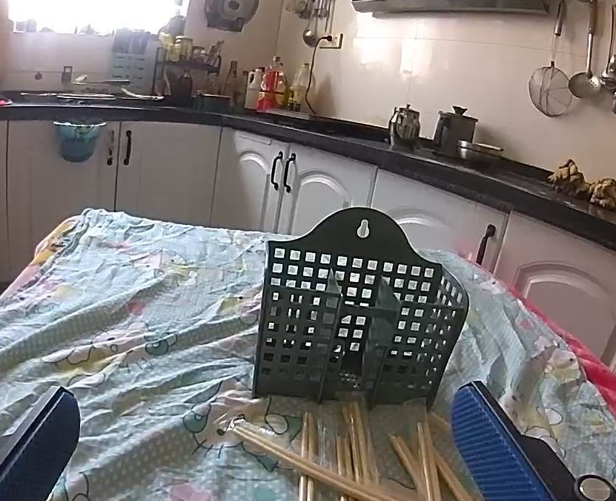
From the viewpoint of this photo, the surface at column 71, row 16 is 171.4 centimeters away.
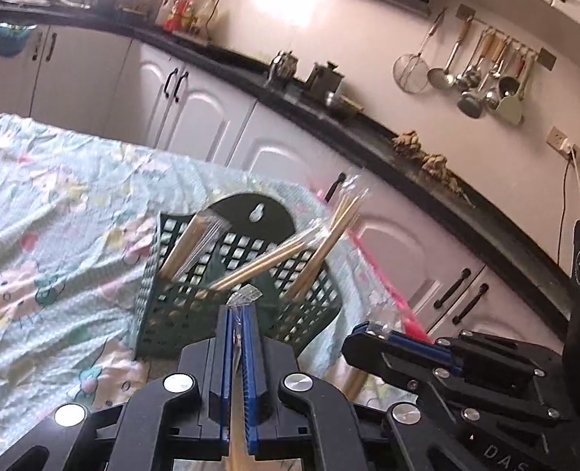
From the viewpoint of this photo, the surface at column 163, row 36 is 123.5 centimeters away.
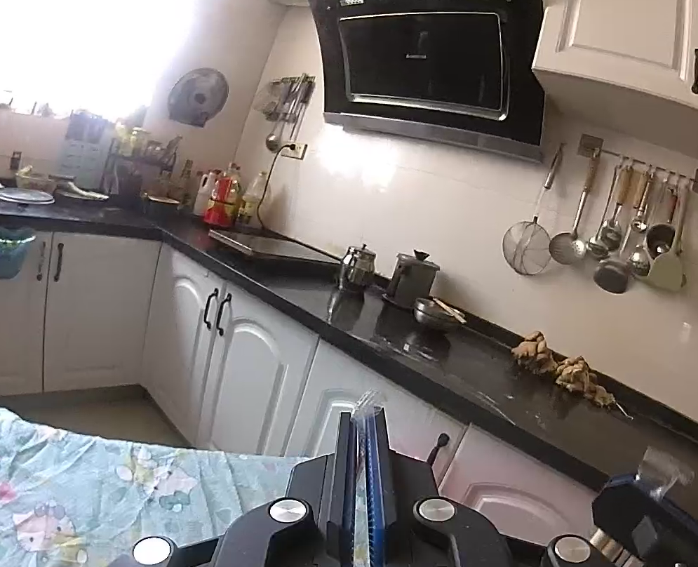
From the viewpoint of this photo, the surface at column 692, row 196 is 90.4 centimeters away.
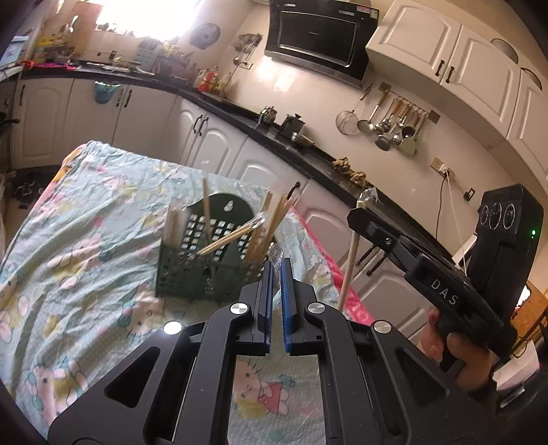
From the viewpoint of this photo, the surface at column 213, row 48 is 154.1 centimeters away.
